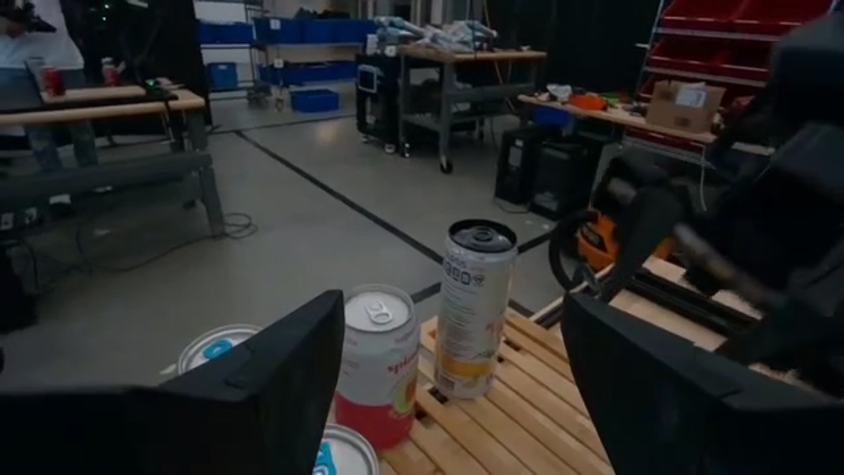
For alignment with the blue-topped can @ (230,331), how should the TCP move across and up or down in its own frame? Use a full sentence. To center the blue-topped can @ (230,331) on the tool axis, the gripper moves 12.6 cm left and 8.1 cm down.
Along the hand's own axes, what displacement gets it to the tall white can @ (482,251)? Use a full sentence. Measured from the fingertips in the gripper's frame, the tall white can @ (482,251) lies 3.1 cm right, 5.8 cm down and 19.6 cm forward.
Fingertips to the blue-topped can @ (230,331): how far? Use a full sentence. Measured from the fingertips, the blue-topped can @ (230,331) is 19.4 cm away.
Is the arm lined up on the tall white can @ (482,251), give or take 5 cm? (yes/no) No.
